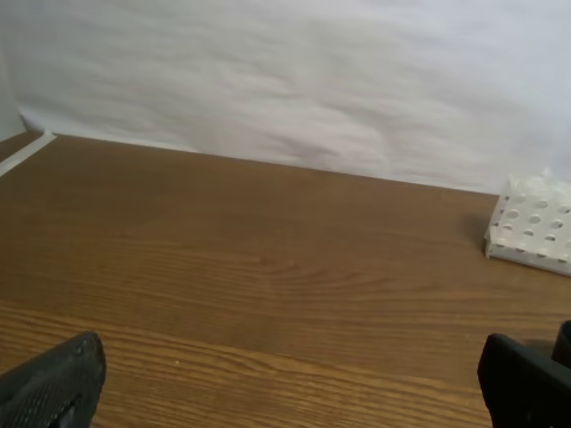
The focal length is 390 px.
At what distance from the camera does point (x=559, y=73) appear? Roughly is fine. Answer: Point (x=559, y=73) lies at roughly 51 cm from the camera.
At what distance from the camera does point (x=374, y=371) appear? Roughly is fine. Answer: Point (x=374, y=371) lies at roughly 30 cm from the camera.
At what distance from the camera does point (x=199, y=58) appear? Roughly is fine. Answer: Point (x=199, y=58) lies at roughly 58 cm from the camera.
At what distance from the camera does point (x=57, y=233) appear? Roughly is fine. Answer: Point (x=57, y=233) lies at roughly 43 cm from the camera.
At what distance from the camera does point (x=219, y=263) appear? Roughly is fine. Answer: Point (x=219, y=263) lies at roughly 41 cm from the camera.
At what distance from the camera does point (x=556, y=41) appear? Roughly is fine. Answer: Point (x=556, y=41) lies at roughly 50 cm from the camera.
